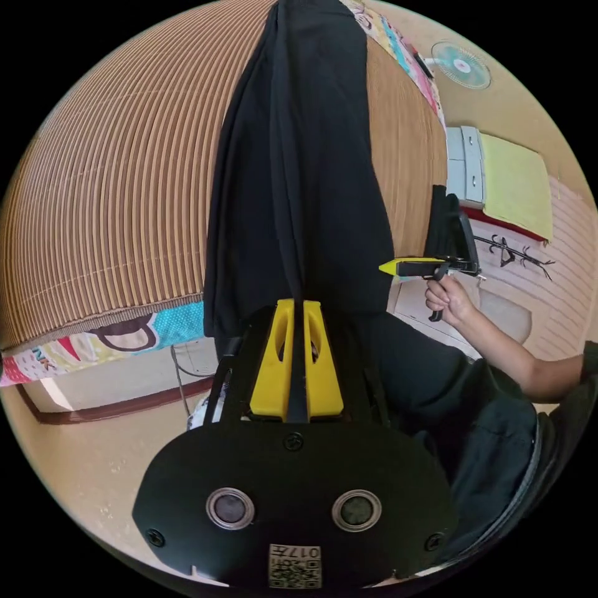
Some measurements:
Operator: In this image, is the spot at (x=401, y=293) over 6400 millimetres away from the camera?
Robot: no
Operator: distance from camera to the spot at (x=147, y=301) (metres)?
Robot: roughly 0.230 metres
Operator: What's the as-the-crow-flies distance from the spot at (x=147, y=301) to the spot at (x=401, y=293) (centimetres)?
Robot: roughly 342.3 centimetres
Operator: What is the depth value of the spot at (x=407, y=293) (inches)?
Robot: roughly 112.4 inches
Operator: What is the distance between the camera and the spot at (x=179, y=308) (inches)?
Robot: roughly 10.8 inches
